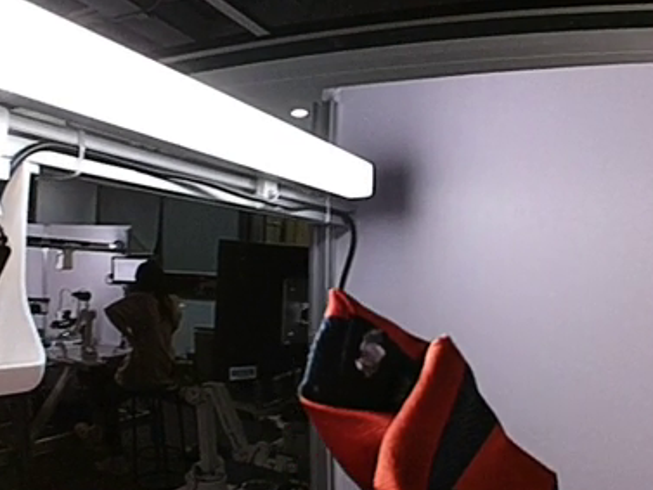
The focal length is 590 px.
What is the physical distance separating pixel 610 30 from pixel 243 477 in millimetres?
2549

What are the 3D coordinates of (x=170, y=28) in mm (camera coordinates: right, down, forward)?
(-1054, -1390, 3602)

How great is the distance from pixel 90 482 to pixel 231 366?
270.8 centimetres

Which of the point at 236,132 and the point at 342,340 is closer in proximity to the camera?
the point at 342,340

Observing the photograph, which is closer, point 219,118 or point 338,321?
point 338,321

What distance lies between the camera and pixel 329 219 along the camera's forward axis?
2.564 ft

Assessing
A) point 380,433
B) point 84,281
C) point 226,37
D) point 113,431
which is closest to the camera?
point 380,433

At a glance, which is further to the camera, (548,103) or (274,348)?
(274,348)

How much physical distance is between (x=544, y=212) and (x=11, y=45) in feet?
2.15

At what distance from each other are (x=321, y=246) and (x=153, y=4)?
300.5 cm

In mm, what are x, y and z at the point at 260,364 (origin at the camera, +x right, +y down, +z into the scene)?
(-108, 192, 938)

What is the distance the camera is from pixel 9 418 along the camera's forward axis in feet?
10.14

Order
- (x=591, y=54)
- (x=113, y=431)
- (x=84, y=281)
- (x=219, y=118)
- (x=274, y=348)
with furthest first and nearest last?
(x=84, y=281)
(x=113, y=431)
(x=591, y=54)
(x=274, y=348)
(x=219, y=118)

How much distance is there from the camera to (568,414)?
28.01 inches

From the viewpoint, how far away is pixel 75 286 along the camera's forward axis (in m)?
4.21

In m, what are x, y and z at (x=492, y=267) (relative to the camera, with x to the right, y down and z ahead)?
(0.221, 0.031, 0.765)

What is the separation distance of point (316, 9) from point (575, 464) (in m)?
3.01

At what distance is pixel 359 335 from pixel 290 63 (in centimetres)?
344.5

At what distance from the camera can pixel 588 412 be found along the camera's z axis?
0.70 meters

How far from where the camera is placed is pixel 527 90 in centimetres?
75.5

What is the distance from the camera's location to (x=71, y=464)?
3.22 meters

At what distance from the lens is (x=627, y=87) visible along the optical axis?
0.69 m

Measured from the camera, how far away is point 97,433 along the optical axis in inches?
134.83
